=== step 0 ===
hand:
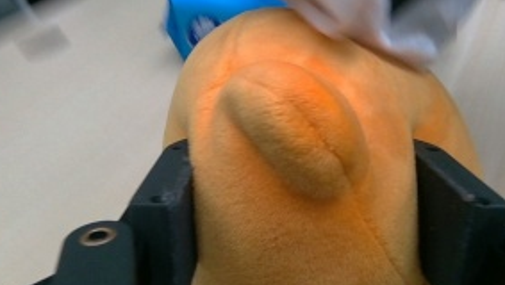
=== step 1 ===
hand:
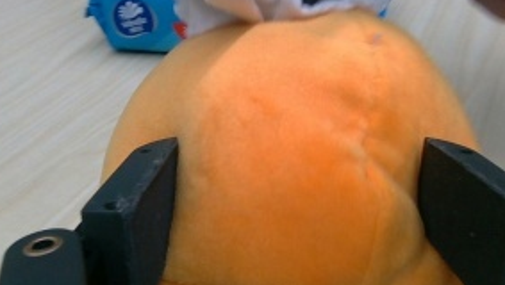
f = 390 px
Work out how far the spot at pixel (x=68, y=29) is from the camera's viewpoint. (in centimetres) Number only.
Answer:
34.9
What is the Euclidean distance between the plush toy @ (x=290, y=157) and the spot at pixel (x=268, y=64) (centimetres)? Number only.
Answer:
2.3
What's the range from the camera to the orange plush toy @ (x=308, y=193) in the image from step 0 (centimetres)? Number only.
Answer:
7.3
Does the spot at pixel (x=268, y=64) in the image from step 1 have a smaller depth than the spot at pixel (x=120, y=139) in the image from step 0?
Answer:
yep
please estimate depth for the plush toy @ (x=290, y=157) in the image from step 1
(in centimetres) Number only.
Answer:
7.8
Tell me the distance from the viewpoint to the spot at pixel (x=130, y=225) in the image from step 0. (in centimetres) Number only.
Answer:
7.0
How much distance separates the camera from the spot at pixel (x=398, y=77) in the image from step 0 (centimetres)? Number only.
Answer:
10.0
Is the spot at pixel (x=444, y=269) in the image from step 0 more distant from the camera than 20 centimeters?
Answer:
nope
